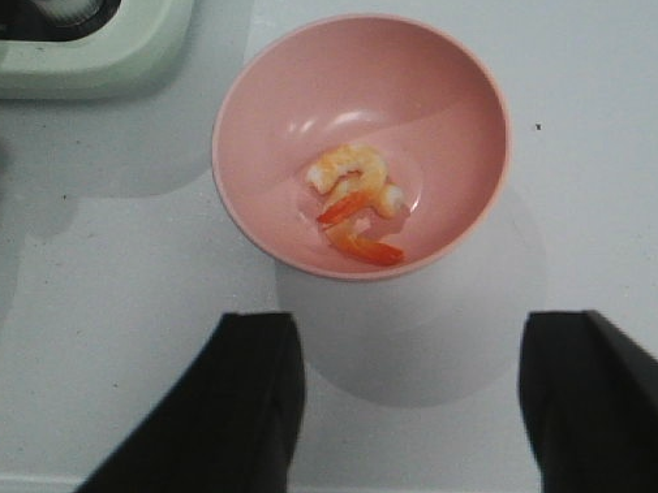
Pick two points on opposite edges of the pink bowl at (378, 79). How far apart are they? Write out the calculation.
True size ≈ 13.2 cm
Opposite edges: (213, 146), (507, 146)
Size in pixels = 507 − 213 = 294 px
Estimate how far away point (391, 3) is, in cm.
39.3
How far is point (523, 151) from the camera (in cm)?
34.8
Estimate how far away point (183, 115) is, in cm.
36.5
